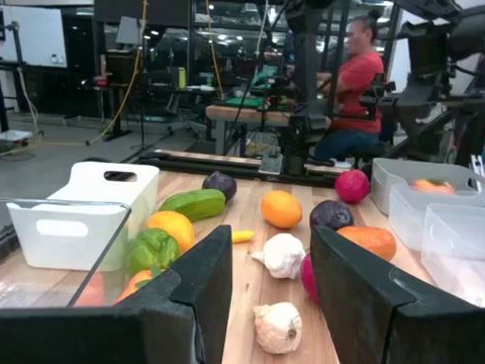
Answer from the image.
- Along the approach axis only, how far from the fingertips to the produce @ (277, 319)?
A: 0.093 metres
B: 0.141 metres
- B: 0.141 metres
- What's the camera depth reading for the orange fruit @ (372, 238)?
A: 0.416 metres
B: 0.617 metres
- A: 0.416 metres
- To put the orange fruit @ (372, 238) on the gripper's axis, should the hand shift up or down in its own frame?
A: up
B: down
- B: down
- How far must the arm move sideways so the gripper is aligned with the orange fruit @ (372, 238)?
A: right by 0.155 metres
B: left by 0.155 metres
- A: right by 0.155 metres
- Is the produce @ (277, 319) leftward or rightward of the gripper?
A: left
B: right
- B: right
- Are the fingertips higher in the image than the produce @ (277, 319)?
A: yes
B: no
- A: yes
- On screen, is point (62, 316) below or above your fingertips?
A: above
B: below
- B: below
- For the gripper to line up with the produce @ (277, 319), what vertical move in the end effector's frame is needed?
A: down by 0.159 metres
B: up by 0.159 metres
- A: down by 0.159 metres
